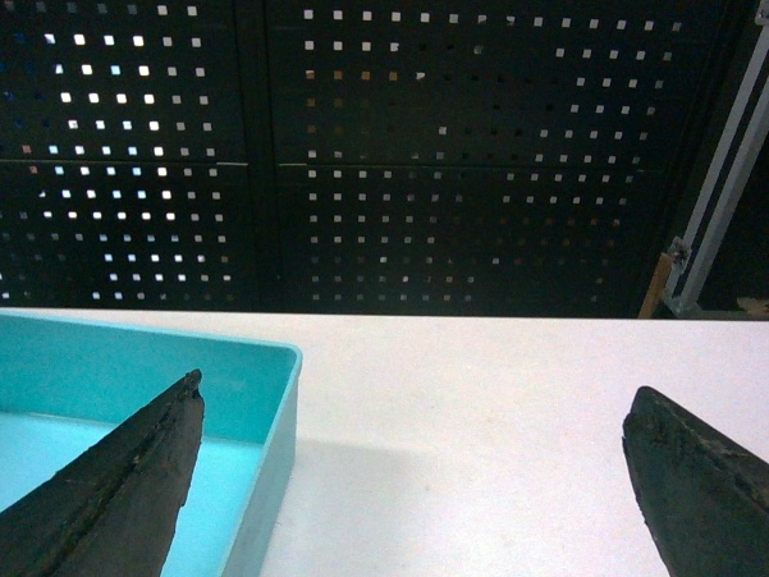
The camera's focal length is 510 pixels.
For the next grasp on the royal-blue crate seen at (14, 397), shift left or shift right? left
Work out how far the royal-blue crate seen at (14, 397) is from the camera's viewpoint. [centimetres] A rough figure will do. 41
Q: Based on the wrist camera image, which vertical direction must the end effector shift to point directly at the royal-blue crate seen at (14, 397)? down
